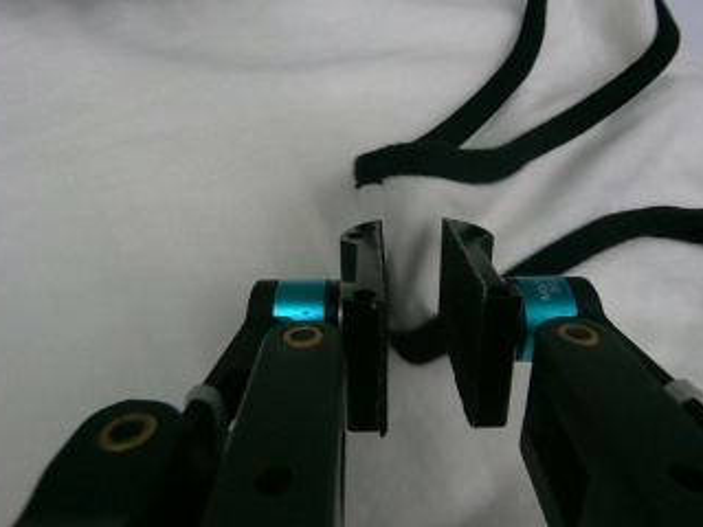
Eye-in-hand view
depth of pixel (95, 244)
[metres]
Approximately 0.125 metres
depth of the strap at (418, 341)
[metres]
Approximately 0.111 metres
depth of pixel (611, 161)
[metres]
Approximately 0.160 metres
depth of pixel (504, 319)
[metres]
Approximately 0.077 metres
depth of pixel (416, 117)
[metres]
Approximately 0.157 metres
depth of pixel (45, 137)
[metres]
Approximately 0.137 metres
